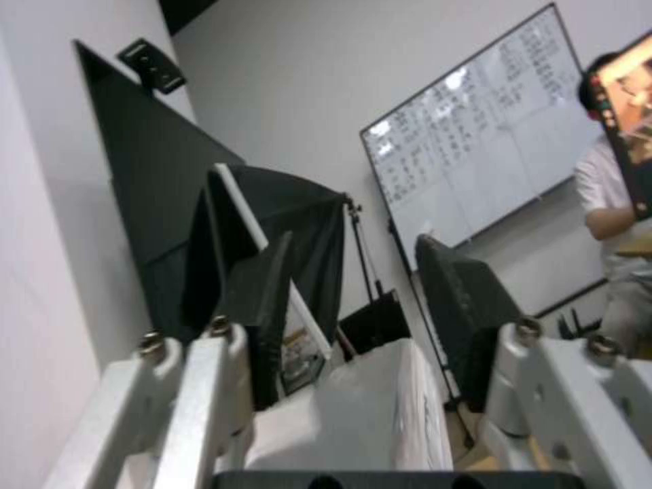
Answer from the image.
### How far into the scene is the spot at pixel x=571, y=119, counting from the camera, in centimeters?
222.3

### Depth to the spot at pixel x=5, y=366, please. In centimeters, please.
79.2

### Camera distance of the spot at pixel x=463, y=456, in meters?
2.089

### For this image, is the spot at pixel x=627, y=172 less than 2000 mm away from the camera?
Yes.

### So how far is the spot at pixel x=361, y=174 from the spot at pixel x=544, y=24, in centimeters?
146.9

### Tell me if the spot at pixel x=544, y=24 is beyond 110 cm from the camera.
Yes.

